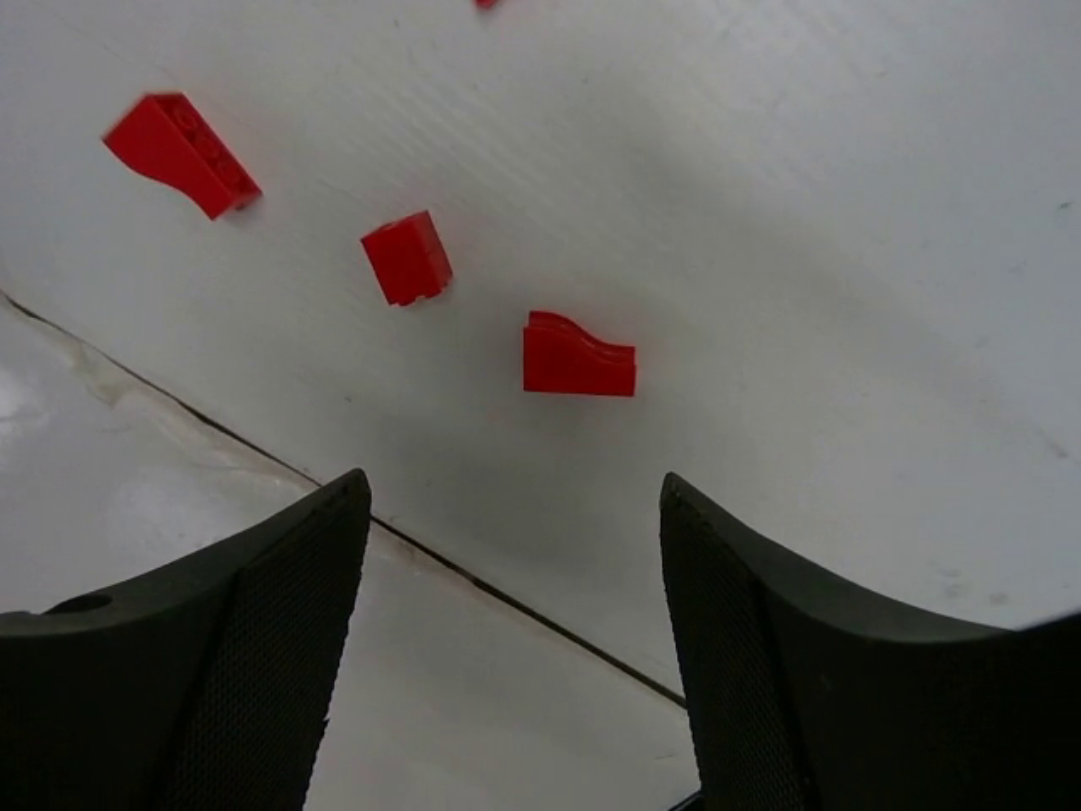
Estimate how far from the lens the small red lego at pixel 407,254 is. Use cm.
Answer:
17.6
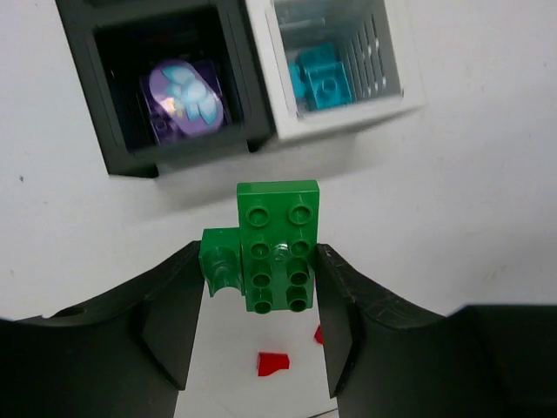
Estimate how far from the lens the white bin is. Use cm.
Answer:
25.1
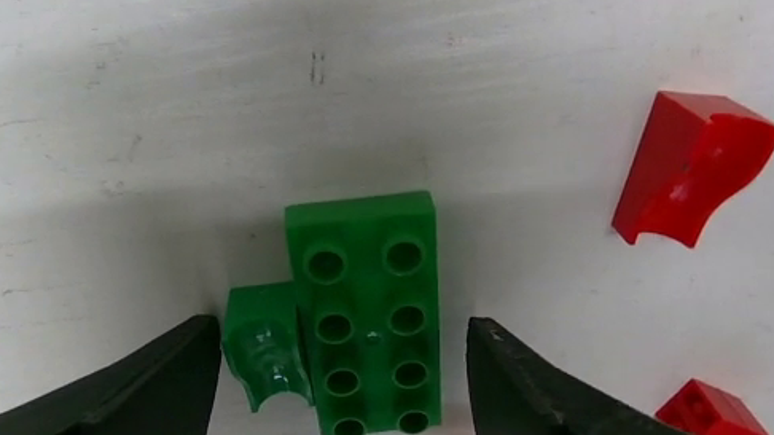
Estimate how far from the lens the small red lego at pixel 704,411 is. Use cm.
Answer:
16.6
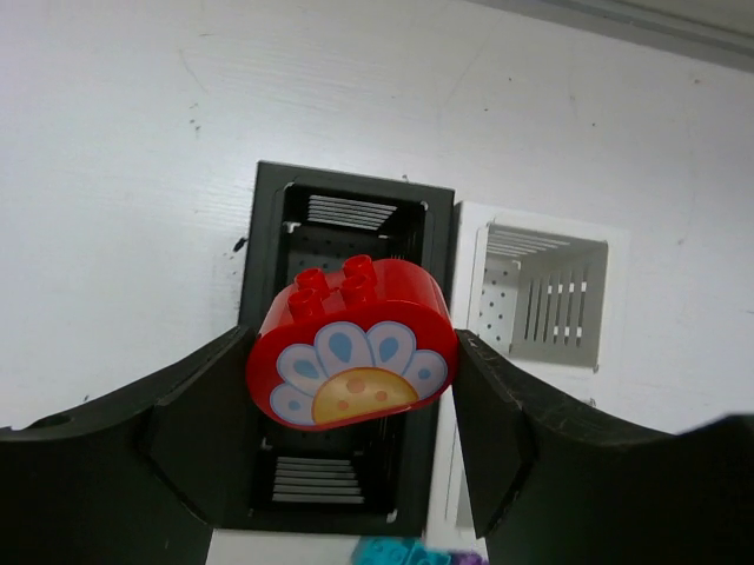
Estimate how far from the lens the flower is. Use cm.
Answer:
13.5
